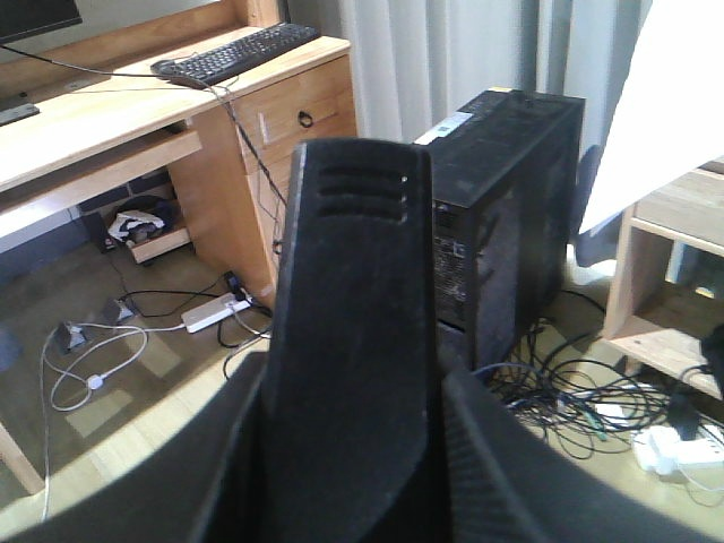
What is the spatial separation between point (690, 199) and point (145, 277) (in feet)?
5.558

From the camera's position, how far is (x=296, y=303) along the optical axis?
4.23 inches

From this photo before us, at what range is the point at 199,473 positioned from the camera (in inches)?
2.88

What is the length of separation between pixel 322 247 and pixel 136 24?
177.8 cm

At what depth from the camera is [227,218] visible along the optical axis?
168.7cm

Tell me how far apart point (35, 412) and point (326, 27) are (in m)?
1.637

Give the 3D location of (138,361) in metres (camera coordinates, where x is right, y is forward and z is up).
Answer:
(-0.624, 1.671, -0.346)

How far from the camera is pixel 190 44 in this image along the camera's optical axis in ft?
5.607

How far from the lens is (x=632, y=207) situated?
3.758ft

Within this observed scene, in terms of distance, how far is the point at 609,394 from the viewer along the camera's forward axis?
1.367 m

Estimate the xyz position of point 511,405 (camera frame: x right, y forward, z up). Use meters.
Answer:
(0.397, 1.362, -0.389)

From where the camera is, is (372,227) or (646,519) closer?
(646,519)

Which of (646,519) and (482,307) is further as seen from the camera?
(482,307)

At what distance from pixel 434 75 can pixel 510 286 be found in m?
0.845

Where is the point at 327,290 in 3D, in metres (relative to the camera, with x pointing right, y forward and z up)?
(-0.004, 0.109, -0.009)

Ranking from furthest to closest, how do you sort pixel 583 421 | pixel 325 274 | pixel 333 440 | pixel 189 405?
pixel 189 405 → pixel 583 421 → pixel 325 274 → pixel 333 440

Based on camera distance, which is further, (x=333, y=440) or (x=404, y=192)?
(x=404, y=192)

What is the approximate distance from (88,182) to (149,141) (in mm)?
159

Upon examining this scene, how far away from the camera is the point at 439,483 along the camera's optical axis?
9.0 cm

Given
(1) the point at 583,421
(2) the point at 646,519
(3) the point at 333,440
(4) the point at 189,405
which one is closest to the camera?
(2) the point at 646,519

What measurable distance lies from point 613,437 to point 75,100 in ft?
4.862

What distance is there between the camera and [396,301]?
0.108 meters

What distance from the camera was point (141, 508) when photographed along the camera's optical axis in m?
0.066
